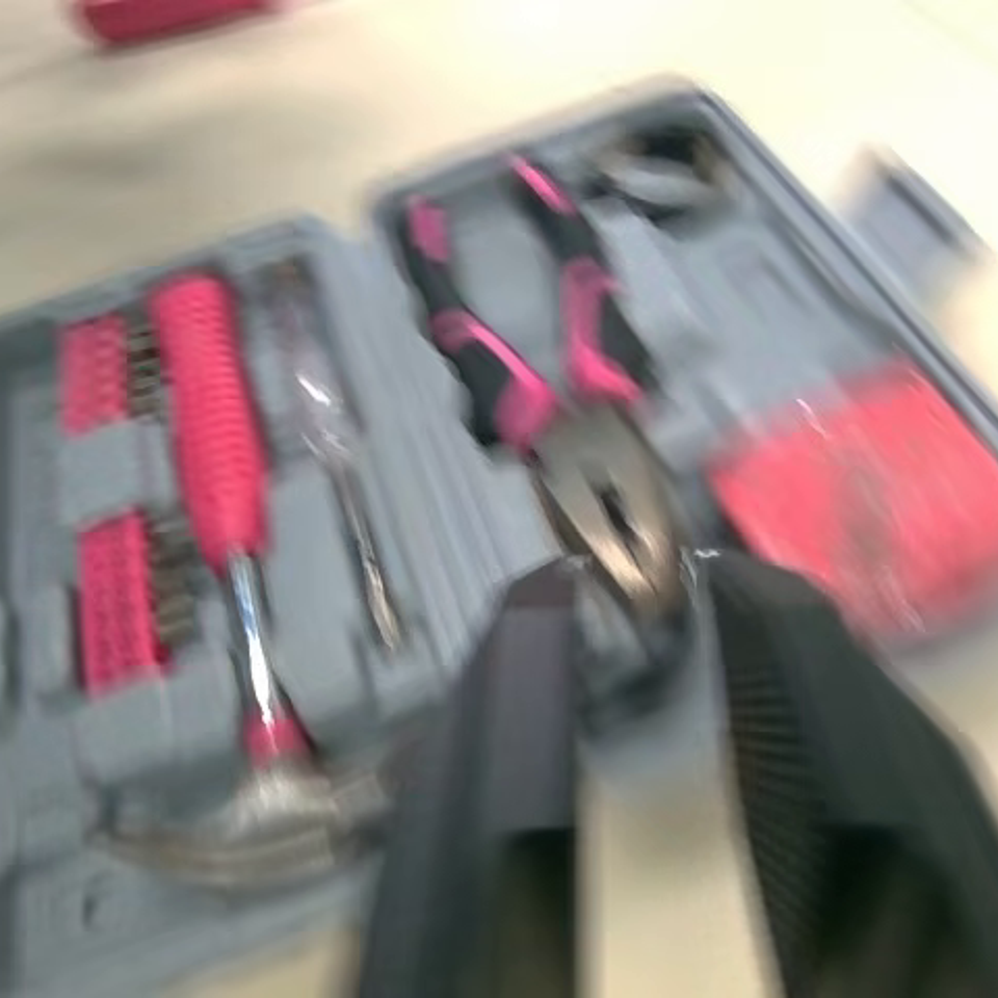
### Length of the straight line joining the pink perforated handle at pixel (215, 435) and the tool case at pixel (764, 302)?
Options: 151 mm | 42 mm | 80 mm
151 mm

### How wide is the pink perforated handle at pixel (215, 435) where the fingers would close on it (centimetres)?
2.3 cm.

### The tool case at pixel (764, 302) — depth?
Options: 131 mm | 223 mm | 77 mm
223 mm

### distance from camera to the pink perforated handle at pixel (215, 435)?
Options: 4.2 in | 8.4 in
8.4 in

